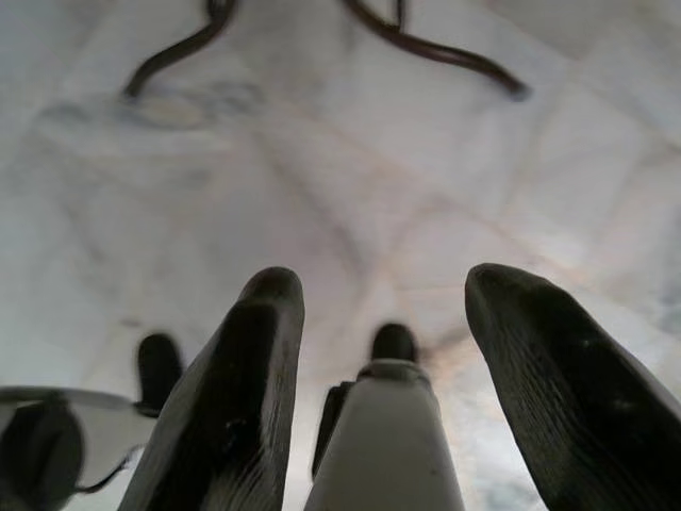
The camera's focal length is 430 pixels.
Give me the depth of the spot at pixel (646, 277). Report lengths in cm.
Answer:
63.8 cm
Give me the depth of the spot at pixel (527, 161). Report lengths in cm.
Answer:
66.0 cm
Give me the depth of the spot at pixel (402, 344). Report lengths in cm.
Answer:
63.7 cm
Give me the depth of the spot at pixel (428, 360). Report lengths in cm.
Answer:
64.5 cm
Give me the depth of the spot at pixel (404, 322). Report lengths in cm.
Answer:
65.2 cm
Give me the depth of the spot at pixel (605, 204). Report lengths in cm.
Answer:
64.9 cm
